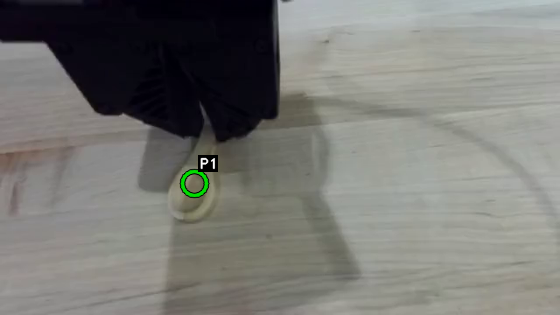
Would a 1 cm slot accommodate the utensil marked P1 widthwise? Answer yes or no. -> no
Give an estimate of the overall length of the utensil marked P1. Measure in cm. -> ~5.1 cm
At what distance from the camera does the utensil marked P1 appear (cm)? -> ~18.3 cm
